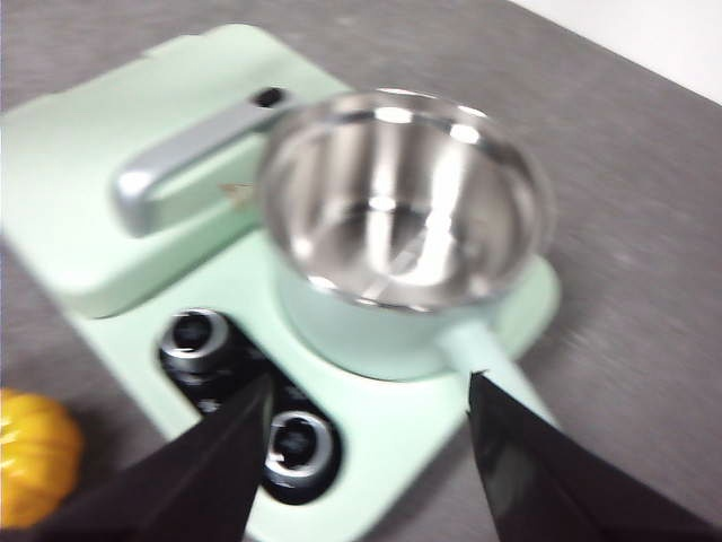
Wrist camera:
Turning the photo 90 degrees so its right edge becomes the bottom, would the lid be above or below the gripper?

Above

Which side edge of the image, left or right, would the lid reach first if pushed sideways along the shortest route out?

Left

